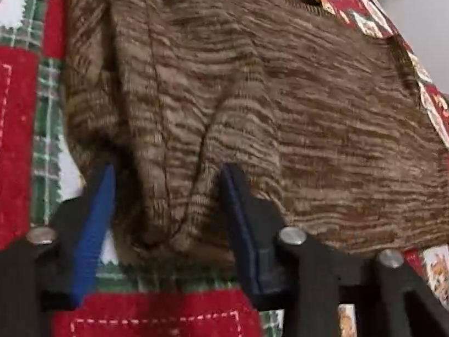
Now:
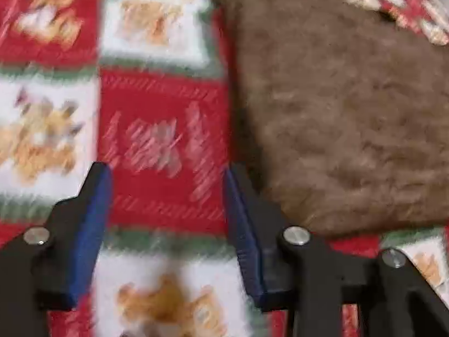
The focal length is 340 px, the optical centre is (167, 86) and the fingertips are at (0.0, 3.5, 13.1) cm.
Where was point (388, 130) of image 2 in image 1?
[292, 133]
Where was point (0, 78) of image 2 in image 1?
out of view
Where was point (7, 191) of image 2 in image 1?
out of view
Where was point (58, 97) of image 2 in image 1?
out of view
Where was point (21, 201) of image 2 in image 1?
out of view
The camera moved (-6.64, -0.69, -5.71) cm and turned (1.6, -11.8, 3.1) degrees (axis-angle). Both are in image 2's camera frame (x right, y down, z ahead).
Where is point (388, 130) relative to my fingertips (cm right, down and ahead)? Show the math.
Same point in image 1: (292, 133)
Lens distortion: too large to triangulate
Estimated depth ≈ 21.5 cm
Right of the camera ≈ 16.6 cm
Down from the camera ≈ 3.3 cm
Offset = (right, down, depth) − fingertips = (16.6, 3.3, 21.5) − (0.0, 3.5, 13.1) = (16.6, -0.2, 8.4) cm
Between the fingers? no
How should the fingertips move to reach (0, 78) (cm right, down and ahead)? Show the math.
Same point in image 1: out of view, so can't triangulate
Estimated depth ≈ 17.6 cm
Right of the camera ≈ -9.5 cm
Down from the camera ≈ -0.5 cm
Offset = (right, down, depth) − fingertips = (-9.5, -0.5, 17.6) − (0.0, 3.5, 13.1) = (-9.5, -4.0, 4.5) cm
Between the fingers? no
